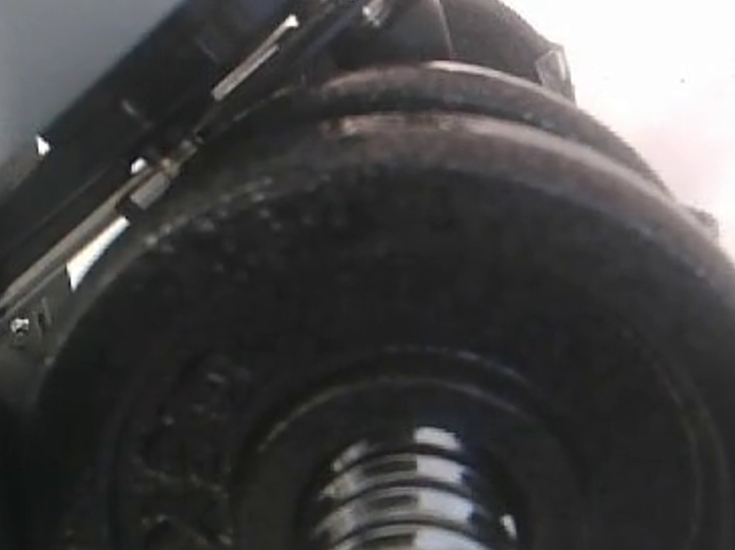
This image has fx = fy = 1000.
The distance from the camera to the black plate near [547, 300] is 93 millimetres.
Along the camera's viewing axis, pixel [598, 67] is 367 millimetres out.
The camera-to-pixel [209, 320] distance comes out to 95 millimetres.
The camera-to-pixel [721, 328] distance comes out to 94 millimetres.
